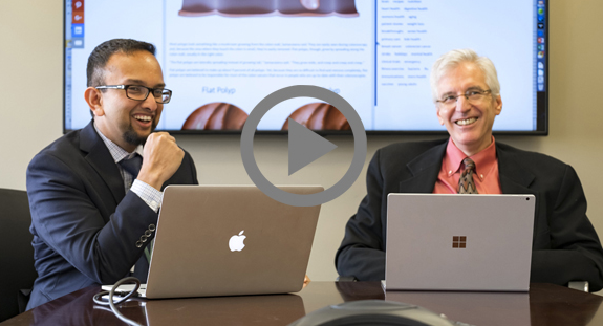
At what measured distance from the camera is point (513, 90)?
8.23 feet

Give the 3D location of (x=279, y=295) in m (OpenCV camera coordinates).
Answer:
(-0.05, 0.29, 1.17)

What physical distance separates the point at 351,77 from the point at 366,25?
0.83 feet

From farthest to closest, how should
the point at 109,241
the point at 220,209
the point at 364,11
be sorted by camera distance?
the point at 364,11, the point at 109,241, the point at 220,209

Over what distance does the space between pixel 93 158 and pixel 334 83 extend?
4.13ft

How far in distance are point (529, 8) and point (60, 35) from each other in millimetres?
2264

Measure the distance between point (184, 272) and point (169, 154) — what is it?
63cm

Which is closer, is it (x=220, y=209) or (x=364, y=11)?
(x=220, y=209)

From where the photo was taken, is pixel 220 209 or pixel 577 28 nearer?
pixel 220 209

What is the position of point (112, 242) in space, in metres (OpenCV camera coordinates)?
(-0.47, 0.20, 1.32)

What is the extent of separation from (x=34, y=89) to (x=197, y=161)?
0.88 m

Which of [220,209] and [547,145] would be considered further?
[547,145]

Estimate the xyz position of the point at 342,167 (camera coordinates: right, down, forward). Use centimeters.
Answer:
(20, 2, 259)

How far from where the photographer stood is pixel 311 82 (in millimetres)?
2539

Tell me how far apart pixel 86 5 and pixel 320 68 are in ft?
3.80

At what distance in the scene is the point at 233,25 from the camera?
253 centimetres

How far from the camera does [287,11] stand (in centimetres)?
252

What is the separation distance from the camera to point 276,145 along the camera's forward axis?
8.47 feet

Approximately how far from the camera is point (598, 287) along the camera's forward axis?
1595 mm

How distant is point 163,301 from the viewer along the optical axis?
106 centimetres

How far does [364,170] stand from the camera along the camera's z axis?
8.65 feet

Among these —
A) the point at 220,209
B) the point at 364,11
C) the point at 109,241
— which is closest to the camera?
the point at 220,209

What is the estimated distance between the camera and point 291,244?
1.13 metres
